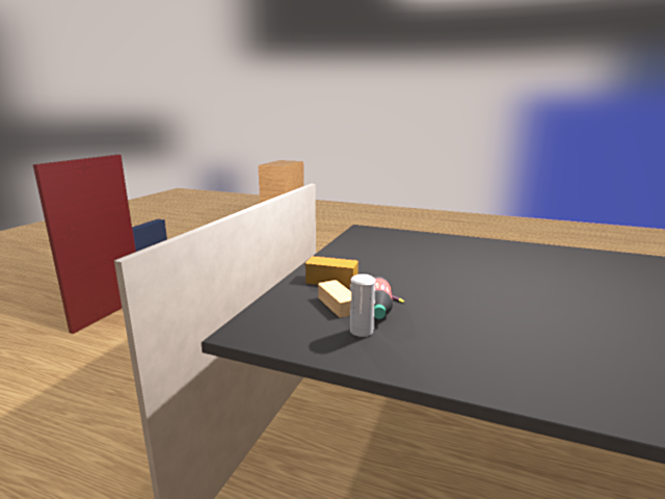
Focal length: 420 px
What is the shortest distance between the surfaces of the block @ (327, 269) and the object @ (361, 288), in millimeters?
about 221mm

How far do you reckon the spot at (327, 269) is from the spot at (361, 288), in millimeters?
about 311mm

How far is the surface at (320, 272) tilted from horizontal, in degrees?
about 90 degrees

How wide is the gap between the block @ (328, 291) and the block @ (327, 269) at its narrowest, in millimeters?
about 53mm

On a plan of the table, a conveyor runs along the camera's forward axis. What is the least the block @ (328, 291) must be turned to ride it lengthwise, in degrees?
about 26 degrees

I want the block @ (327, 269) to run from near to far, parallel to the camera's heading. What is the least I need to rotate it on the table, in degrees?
about 75 degrees

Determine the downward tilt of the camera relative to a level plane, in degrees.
about 19 degrees

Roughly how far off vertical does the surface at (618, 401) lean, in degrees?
about 90 degrees

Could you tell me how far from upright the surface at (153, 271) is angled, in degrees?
about 0 degrees

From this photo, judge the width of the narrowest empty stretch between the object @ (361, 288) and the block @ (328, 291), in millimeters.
about 56mm

